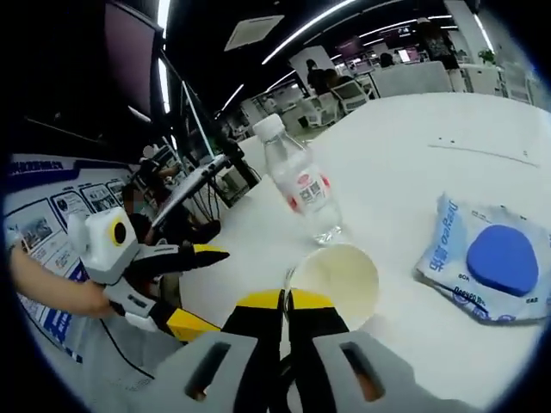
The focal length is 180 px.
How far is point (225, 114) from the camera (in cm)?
455.6
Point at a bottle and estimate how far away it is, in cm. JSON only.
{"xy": [301, 182], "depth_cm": 19.0}
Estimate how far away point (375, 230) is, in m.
0.216
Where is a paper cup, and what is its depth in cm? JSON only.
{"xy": [339, 271], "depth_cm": 11.2}
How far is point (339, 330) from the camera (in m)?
0.063
